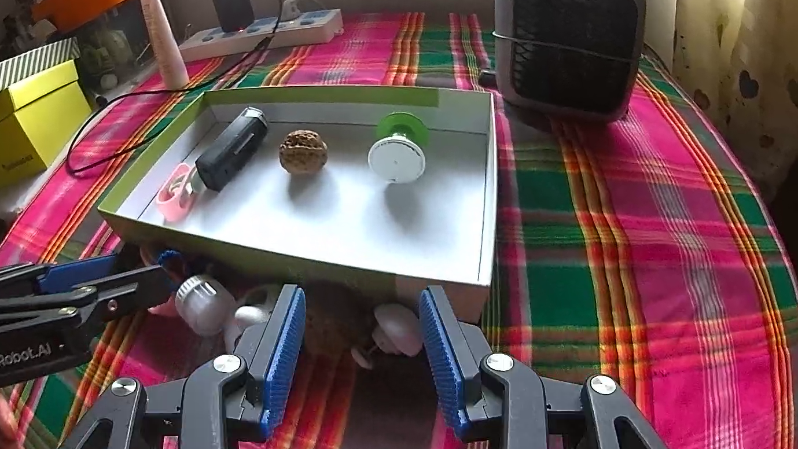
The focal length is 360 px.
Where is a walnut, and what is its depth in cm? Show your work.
Pixel: (302, 153)
Edges: (279, 152), (327, 152)
Size in pixels = 327 - 279 = 48 px
Physical size: about 3.1 cm
Depth = focal length * physical size / size in pixels = 360 * 3.1 / 48 = 23.2 cm
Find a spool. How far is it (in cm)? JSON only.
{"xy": [395, 158], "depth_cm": 20.4}
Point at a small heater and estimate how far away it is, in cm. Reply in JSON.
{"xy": [569, 32], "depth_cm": 19.3}
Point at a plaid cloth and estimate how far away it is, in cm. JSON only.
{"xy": [643, 265], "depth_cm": 15.1}
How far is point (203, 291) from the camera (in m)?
0.146
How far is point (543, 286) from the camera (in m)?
0.157
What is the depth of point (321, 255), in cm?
19.0
